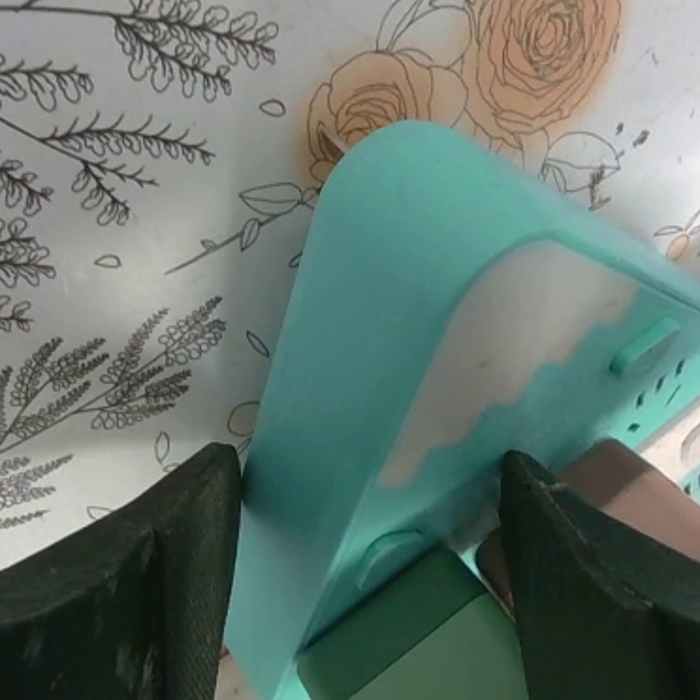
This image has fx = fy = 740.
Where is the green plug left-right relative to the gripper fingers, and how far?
1.4 centimetres to the right

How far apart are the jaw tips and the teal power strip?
5.4 centimetres

